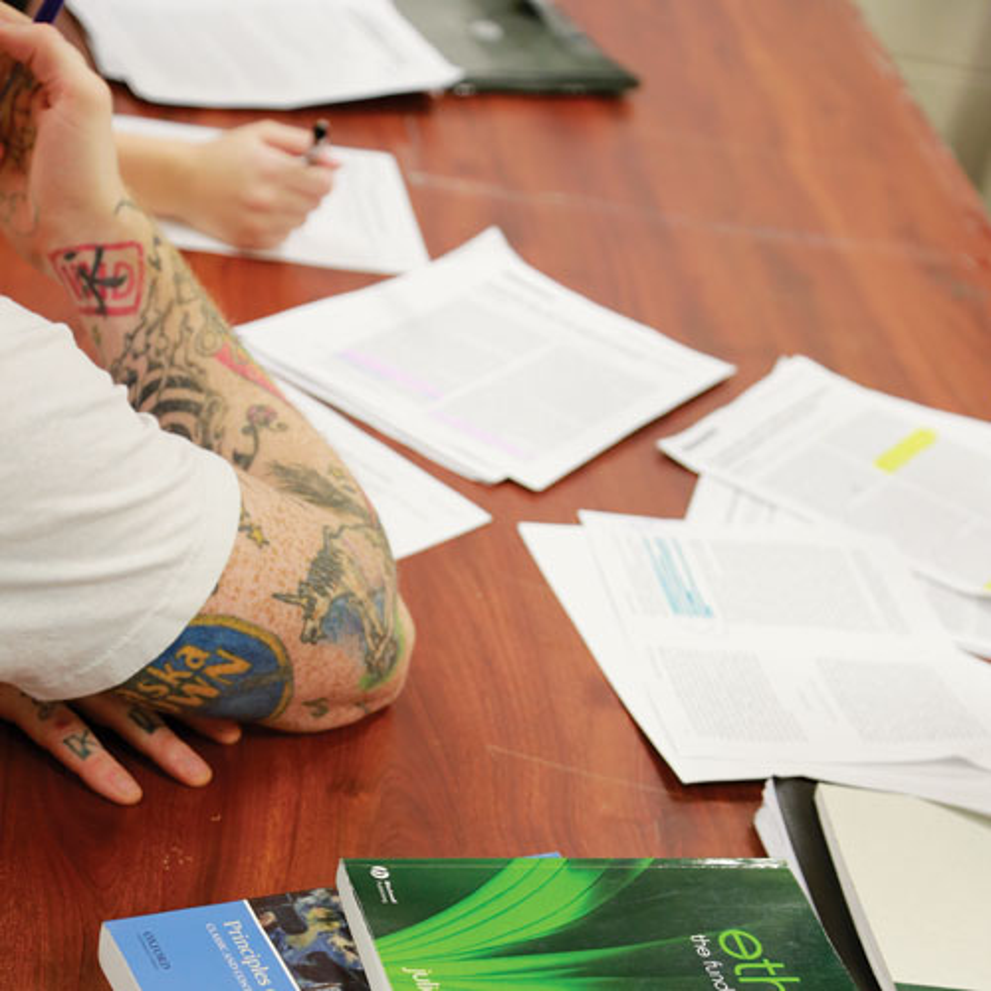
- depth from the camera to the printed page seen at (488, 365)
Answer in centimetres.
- 152.7 centimetres
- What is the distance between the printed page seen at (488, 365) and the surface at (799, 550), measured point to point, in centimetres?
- 25.5 centimetres
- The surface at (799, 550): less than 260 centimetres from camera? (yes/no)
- yes
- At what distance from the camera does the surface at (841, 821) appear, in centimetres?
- 116.8 centimetres
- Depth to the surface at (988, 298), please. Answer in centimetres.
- 177.5 centimetres
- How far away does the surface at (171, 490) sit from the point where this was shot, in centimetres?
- 104.6 centimetres
